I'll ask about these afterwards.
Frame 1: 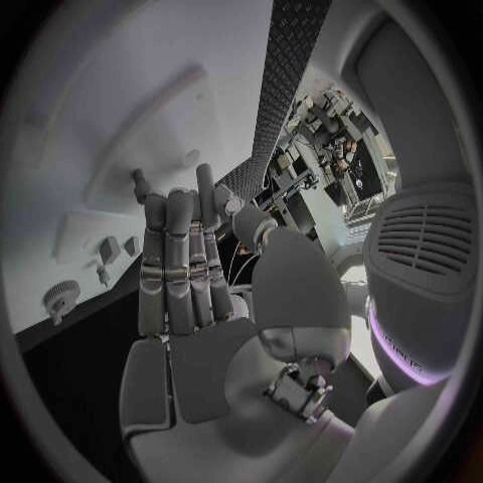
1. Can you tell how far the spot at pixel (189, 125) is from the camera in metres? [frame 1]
Around 0.083 metres
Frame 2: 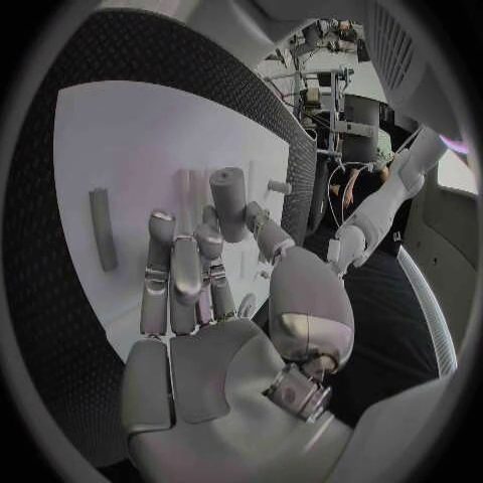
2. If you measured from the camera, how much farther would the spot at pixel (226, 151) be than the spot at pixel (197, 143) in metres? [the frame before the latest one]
Around 0.048 metres
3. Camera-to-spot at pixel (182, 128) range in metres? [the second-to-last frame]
Around 0.081 metres
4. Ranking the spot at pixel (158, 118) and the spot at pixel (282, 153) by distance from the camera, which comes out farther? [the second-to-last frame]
The spot at pixel (282, 153)
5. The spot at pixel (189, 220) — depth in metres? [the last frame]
Around 0.141 metres
